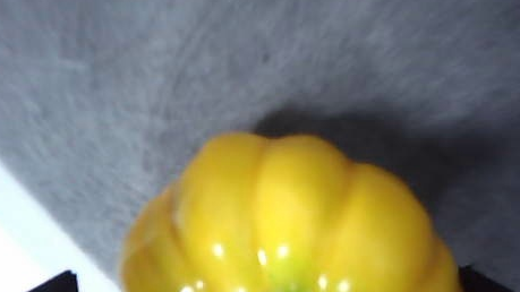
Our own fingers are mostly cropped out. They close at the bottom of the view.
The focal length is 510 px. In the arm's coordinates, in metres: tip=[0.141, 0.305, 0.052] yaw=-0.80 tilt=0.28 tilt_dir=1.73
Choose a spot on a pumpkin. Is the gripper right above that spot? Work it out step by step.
Pumpkin: pixel (291, 280)
Going straight down, the gripper lands at: (270, 286)
Gap right in the picture ~ 0.010 m
Gap up in the picture ~ 0.014 m
Picture right, in the arm's axes = (cos(yaw), sin(yaw)) = (cos(-0.80), sin(-0.80)) = (0.697, -0.717)
Picture up, in the arm's axes = (-sin(yaw), cos(yaw)) = (0.717, 0.697)
Move = gap right * picture right + gap up * picture up = 0.010 * (0.697, -0.717) + 0.014 * (0.717, 0.697) = (0.017, 0.003) m
New position = tip + move = (0.141, 0.305) + (0.017, 0.003) = (0.158, 0.308) m
Length of the move = sqrt(0.017**2 + 0.003**2) = 0.017 m
Lined up (within 0.02 m)? 0.017 < 0.02, so yes
